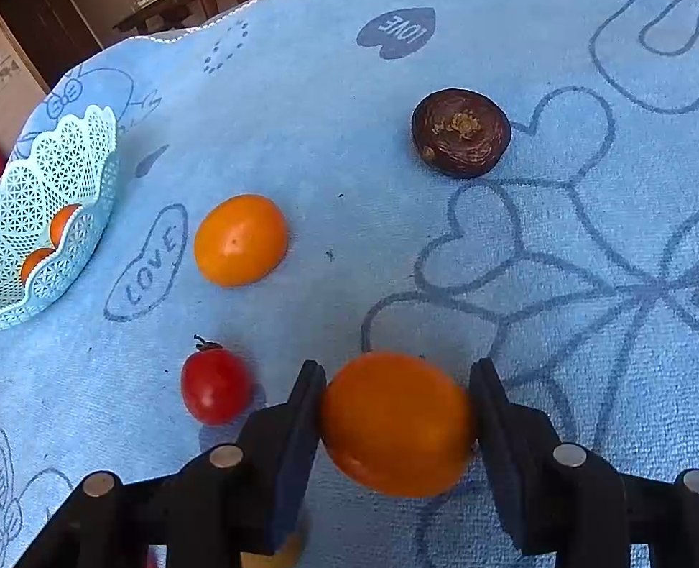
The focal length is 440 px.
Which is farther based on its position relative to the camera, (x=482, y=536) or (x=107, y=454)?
(x=107, y=454)

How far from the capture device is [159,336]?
20.9cm

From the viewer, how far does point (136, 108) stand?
0.43m

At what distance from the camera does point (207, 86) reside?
371 millimetres

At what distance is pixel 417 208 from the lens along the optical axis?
18.3 cm

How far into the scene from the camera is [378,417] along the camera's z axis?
0.332 ft

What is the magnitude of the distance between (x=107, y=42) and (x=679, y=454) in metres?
5.83

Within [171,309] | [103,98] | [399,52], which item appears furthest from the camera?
[103,98]

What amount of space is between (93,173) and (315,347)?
0.30m

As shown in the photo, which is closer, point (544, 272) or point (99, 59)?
point (544, 272)

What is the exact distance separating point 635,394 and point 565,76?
0.534ft

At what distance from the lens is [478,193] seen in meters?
0.17

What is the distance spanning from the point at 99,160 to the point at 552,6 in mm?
380

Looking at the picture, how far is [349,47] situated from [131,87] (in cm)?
28.7

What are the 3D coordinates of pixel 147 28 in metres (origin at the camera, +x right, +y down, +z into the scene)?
(-1.449, -1.713, 2.455)

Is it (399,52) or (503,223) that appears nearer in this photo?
(503,223)

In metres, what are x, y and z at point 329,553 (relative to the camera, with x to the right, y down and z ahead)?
(-0.008, 0.085, 0.121)

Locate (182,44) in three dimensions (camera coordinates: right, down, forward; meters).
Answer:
(-0.210, -0.283, 0.451)

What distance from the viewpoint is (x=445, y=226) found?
0.17 meters

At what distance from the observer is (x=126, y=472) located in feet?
0.56

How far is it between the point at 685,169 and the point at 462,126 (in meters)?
0.10

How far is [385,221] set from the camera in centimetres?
18.7

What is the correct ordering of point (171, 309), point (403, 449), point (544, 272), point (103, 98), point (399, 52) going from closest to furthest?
point (403, 449) → point (544, 272) → point (171, 309) → point (399, 52) → point (103, 98)
